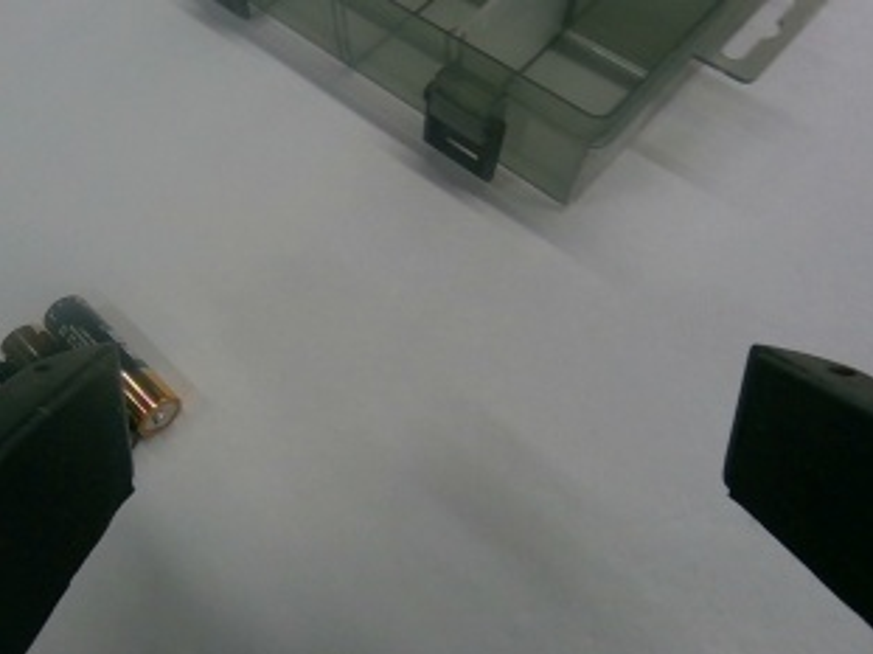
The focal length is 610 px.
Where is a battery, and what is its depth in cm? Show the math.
Pixel: (80, 329)
Opposite edges: (58, 300), (167, 425)
Span in pixels = √((167 − 58)² + (425 − 300)²) = 166 px
Actual span ≈ 5.0 cm
Depth = focal length × actual span / span in pixels = 610 × 5.0 / 166 = 18.4 cm
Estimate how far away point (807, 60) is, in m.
0.208
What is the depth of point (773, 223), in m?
0.186
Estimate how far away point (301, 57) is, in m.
0.227
